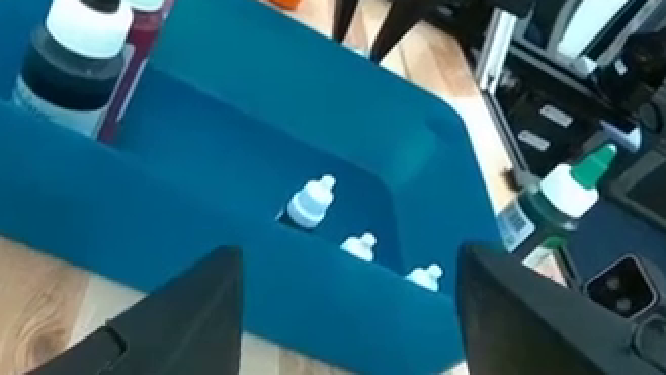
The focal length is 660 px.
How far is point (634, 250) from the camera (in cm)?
141.0
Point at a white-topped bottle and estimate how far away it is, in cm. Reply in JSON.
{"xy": [312, 197], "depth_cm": 31.5}
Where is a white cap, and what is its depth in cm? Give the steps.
Position in the image: (92, 31)
Endpoints: (51, 7), (126, 38)
Span in the image = sqrt((126 - 51)**2 + (38 - 7)**2) = 81 px
True span ~ 2.7 cm
Distance from the camera = focal length * true span / span in the image = 660 * 2.7 / 81 = 22.0 cm
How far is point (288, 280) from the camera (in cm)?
26.3
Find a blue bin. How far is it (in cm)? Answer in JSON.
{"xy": [266, 112], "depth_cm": 42.2}
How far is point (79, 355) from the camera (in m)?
0.068
